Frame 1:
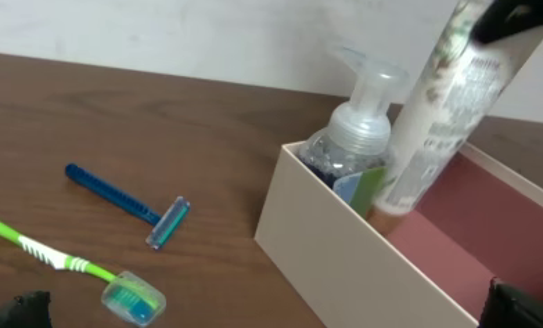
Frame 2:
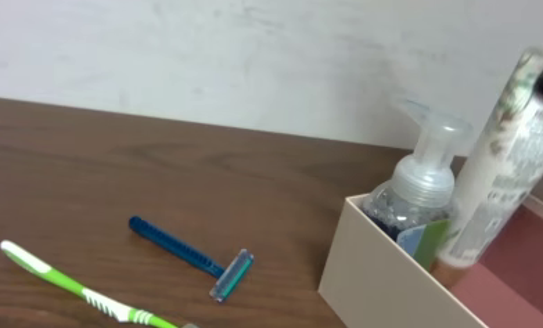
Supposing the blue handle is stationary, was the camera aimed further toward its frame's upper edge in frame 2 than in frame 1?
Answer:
yes
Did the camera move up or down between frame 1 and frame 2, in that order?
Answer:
up
